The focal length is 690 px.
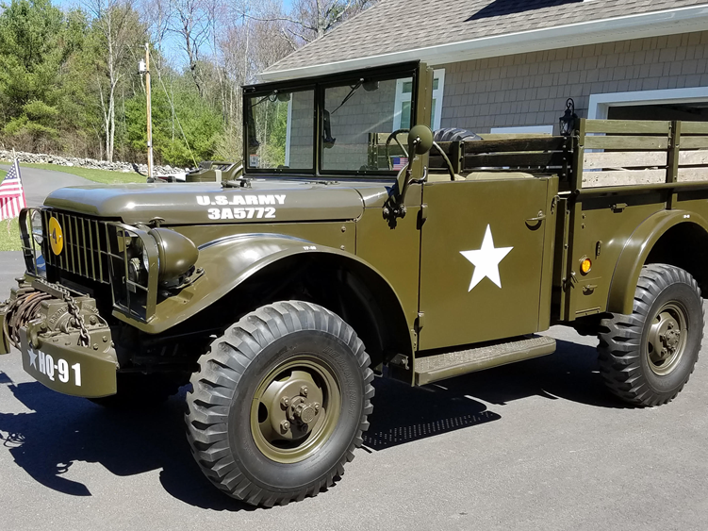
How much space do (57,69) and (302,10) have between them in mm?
22749

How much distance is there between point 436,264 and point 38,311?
203 centimetres

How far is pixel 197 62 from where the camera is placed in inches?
1678

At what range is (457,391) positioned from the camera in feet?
16.3

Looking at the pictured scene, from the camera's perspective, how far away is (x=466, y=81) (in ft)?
35.3

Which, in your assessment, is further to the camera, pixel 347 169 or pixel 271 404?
pixel 347 169

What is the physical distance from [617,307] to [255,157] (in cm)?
259

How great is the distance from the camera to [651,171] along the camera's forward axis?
4610mm

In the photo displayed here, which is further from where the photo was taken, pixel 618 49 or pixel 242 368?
pixel 618 49

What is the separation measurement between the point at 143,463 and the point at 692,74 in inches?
300

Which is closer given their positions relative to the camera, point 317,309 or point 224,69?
point 317,309

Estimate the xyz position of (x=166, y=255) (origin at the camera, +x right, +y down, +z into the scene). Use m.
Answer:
(-0.75, -0.04, 2.75)

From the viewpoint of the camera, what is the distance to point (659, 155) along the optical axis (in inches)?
182

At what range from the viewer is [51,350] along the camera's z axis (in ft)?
9.46

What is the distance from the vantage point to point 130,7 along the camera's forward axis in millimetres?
45389

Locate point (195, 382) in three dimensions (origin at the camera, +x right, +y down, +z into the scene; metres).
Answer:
(-0.68, 0.50, 2.94)

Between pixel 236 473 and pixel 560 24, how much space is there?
25.5 feet

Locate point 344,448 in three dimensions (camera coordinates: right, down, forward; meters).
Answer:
(-0.05, 0.87, 3.32)

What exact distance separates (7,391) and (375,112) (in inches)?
121

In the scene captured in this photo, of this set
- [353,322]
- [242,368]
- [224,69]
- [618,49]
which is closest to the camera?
[242,368]

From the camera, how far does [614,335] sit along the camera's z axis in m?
4.48

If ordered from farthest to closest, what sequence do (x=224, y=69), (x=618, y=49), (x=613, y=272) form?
(x=224, y=69) → (x=618, y=49) → (x=613, y=272)

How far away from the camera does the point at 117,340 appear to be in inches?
134
